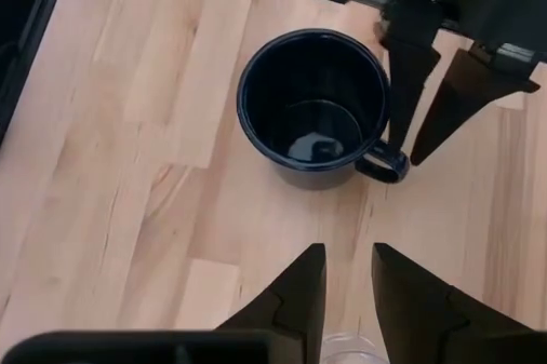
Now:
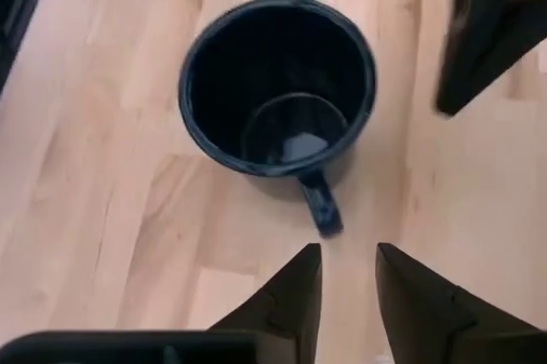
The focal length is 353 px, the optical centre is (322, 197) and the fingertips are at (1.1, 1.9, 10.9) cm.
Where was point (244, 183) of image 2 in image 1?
[231, 187]
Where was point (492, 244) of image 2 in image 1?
[430, 245]
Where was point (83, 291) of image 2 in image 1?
[92, 278]
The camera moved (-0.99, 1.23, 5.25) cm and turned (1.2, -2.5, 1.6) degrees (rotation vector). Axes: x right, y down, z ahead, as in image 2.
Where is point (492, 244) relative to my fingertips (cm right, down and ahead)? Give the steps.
Match in image 1: (430, 245)
Lens distortion: small
Without the rotation = (430, 245) rotated by (-1.2, 2.5, -1.6) degrees = (449, 250)
Parallax in x = 449 - 492 = -43 px
Pixels from centre = 449 - 322 = 127 px
Depth = (focal length × move right - pixels from centre × move ahead) / parallax = (353 × (-0.99) - 127 × 5.25) / (-43) = (-349.47 - 666.75) / (-43) = -1016.22 / (-43) = 23.6 cm
Right of the camera = (x - centre x) × depth / focal length = (492 - 322) × 23.6 / 353 = 11.4 cm
Down from the camera = (y - centre y) × depth / focal length = (244 - 197) × 23.6 / 353 = 3.1 cm
From the fingertips = (right, down, depth) - fingertips = (11.4, 3.1, 23.6) - (1.1, 1.9, 10.9) = (10.3, 1.2, 12.7) cm
If I closed now, would that point be between the fingertips? no
